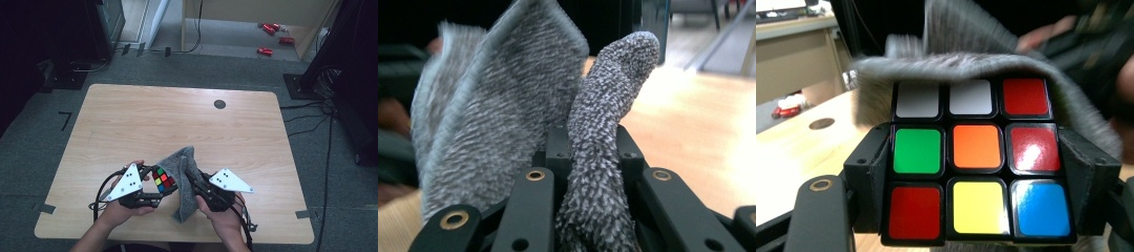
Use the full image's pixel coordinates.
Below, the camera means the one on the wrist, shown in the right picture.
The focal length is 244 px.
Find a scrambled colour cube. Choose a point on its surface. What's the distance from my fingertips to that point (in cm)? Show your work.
Where the fingertips would meet: pixel (964, 150), depth ≈ 11.4 cm
Scrambled colour cube: pixel (977, 160), depth ≈ 8.6 cm
Forward = object depth − fingertip depth = 8.6 − 11.4 = -2.8 cm
Right of the fingertips ≈ 0.3 cm
Down from the fingertips ≈ 0.2 cm
Total distance = √(forward² + right² + down²) = √((-2.8)² + 0.3² + 0.2²) = 2.8 cm
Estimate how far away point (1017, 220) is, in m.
0.08
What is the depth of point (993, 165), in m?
0.09
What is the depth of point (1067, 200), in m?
0.08
